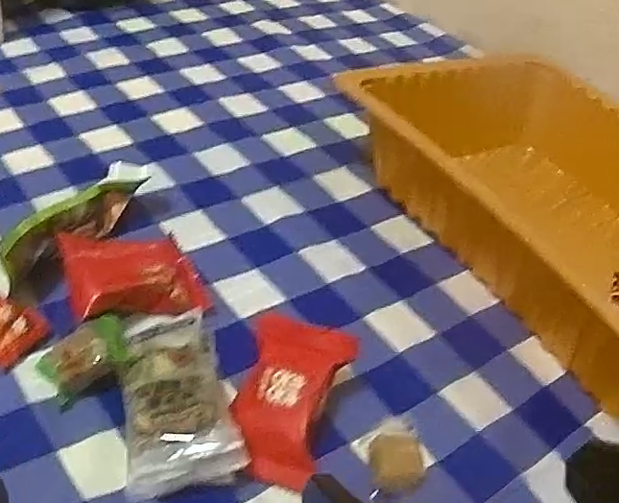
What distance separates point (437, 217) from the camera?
40.6 cm
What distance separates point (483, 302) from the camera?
38.3 cm
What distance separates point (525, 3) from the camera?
61.9 cm
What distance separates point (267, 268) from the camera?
37.4 cm
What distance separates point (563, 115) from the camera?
50.9 cm
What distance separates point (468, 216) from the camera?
37.4 cm
